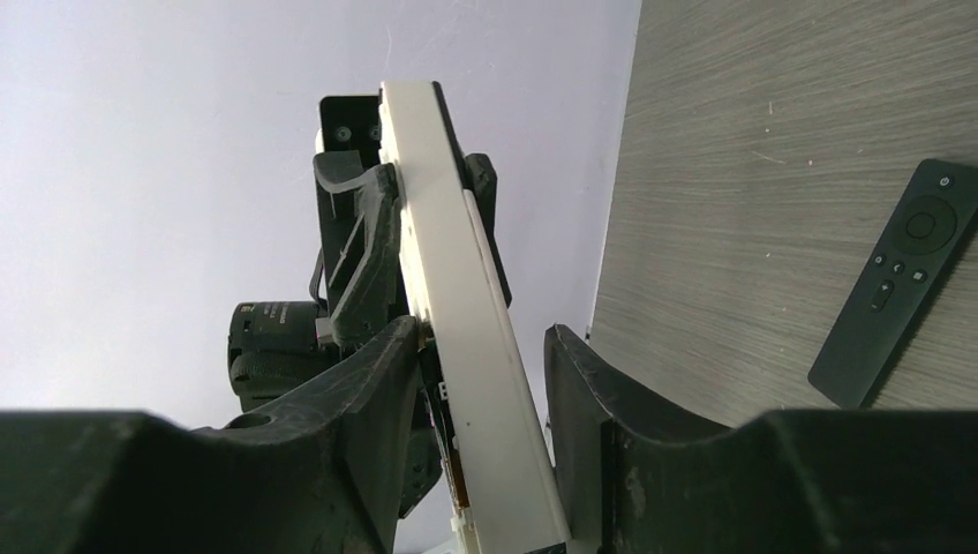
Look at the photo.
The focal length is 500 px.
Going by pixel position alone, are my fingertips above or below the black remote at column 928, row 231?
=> Below.
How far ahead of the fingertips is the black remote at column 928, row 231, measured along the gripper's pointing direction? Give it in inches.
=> 4.2 inches.
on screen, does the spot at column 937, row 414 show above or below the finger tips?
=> Below.
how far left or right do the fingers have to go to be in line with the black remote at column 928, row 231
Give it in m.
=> Right 0.238 metres.
